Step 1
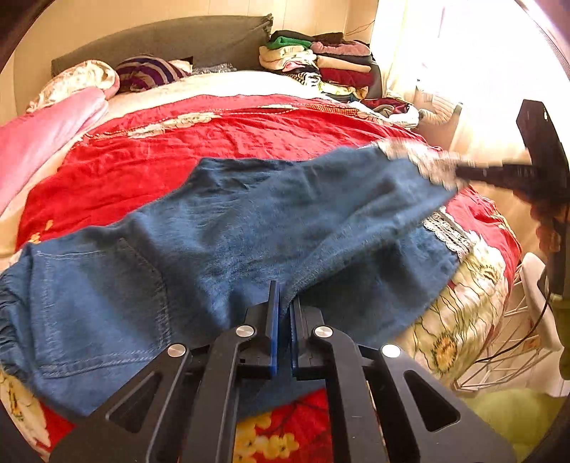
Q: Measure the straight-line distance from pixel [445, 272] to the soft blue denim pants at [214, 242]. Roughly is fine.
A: 22 cm
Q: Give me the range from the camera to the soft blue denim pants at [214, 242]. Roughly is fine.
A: 15 cm
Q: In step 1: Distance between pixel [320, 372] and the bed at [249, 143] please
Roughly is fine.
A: 32 cm
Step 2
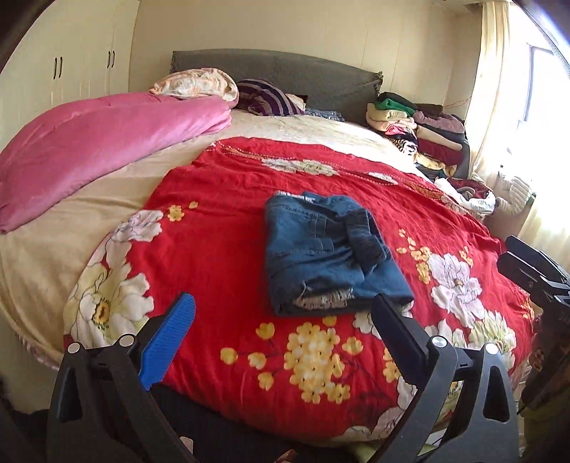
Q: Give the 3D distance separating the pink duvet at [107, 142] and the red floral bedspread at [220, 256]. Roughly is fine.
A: 50 cm
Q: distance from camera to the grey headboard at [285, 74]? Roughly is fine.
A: 166 cm
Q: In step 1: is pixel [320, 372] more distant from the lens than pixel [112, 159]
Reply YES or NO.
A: NO
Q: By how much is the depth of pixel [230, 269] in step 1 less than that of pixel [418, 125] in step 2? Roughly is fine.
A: 129 cm
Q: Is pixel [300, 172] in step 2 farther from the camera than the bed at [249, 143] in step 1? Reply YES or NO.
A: YES
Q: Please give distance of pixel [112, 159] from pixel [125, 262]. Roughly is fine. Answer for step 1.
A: 22 cm
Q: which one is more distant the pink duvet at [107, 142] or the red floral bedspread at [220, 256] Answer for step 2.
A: The pink duvet
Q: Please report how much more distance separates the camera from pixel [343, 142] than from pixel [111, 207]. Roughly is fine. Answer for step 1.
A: 19 cm
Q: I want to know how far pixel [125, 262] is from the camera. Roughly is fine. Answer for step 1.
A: 13 cm
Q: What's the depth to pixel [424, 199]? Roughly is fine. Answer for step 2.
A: 52 cm
